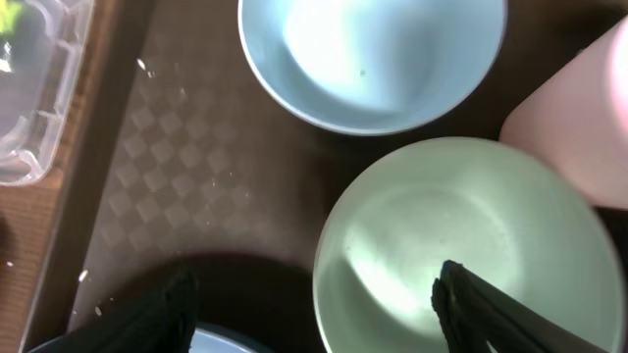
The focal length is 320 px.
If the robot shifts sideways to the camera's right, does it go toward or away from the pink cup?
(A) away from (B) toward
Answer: B
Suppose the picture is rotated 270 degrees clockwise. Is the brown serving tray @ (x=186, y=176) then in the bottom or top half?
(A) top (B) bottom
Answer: B
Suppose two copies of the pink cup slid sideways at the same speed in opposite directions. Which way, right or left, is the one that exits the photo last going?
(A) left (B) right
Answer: A
